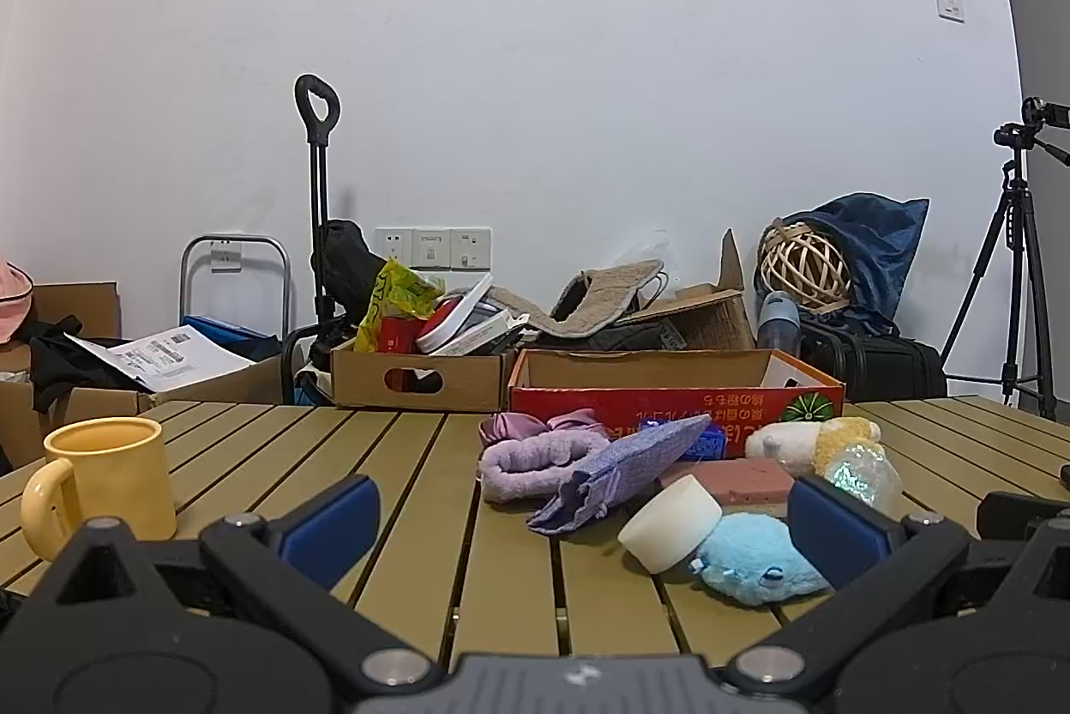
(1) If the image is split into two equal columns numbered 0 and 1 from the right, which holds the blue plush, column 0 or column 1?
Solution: column 0
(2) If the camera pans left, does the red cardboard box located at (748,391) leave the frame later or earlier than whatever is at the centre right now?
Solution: earlier
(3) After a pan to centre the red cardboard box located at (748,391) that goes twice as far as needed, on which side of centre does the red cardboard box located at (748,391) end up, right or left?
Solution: left
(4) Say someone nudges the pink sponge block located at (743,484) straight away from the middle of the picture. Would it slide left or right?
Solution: right
